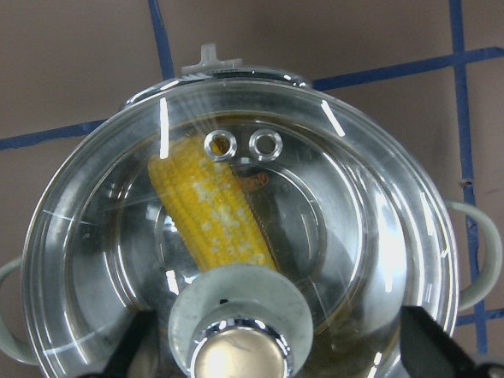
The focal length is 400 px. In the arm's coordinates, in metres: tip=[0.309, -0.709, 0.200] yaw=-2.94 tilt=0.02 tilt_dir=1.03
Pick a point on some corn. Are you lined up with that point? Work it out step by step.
Corn: pixel (198, 190)
Going straight down, the gripper lands at: (274, 294)
Gap right in the image: about -0.043 m
Gap up in the image: about 0.038 m
Image right, in the arm's axes = (cos(yaw), sin(yaw)) = (cos(-2.94), sin(-2.94)) = (-0.980, -0.200)
Image up, in the arm's axes = (-sin(yaw), cos(yaw)) = (0.200, -0.980)
Move = gap right * image right + gap up * image up = -0.043 * (-0.980, -0.200) + 0.038 * (0.200, -0.980) = (0.050, -0.029) m
New position = tip + move = (0.309, -0.709) + (0.050, -0.029) = (0.359, -0.738) m
Distance to move = sqrt(0.050^2 + (-0.029)^2) = 0.058 m
Lined up (within 0.02 m)? 0.058 >= 0.02, so no
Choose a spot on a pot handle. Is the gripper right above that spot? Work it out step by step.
Pot handle: pixel (18, 350)
Going straight down, the gripper lands at: (274, 294)
Gap right in the image: about -0.155 m
Gap up in the image: about -0.056 m
Image right, in the arm's axes = (cos(yaw), sin(yaw)) = (cos(-2.94), sin(-2.94)) = (-0.980, -0.200)
Image up, in the arm's axes = (-sin(yaw), cos(yaw)) = (0.200, -0.980)
Move = gap right * image right + gap up * image up = -0.155 * (-0.980, -0.200) + (-0.056) * (0.200, -0.980) = (0.141, 0.086) m
New position = tip + move = (0.309, -0.709) + (0.141, 0.086) = (0.450, -0.623) m
Distance to move = sqrt(0.141^2 + 0.086^2) = 0.165 m
Lined up (within 0.02 m)? 0.165 >= 0.02, so no
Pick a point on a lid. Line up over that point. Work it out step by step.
Lid: pixel (231, 166)
Going straight down, the gripper lands at: (274, 294)
Gap right in the image: about -0.023 m
Gap up in the image: about 0.052 m
Image right, in the arm's axes = (cos(yaw), sin(yaw)) = (cos(-2.94), sin(-2.94)) = (-0.980, -0.200)
Image up, in the arm's axes = (-sin(yaw), cos(yaw)) = (0.200, -0.980)
Move = gap right * image right + gap up * image up = -0.023 * (-0.980, -0.200) + 0.052 * (0.200, -0.980) = (0.033, -0.046) m
New position = tip + move = (0.309, -0.709) + (0.033, -0.046) = (0.342, -0.755) m
Distance to move = sqrt(0.033^2 + (-0.046)^2) = 0.057 m
Lined up to begin with (within 0.02 m)? 0.057 >= 0.02, so no
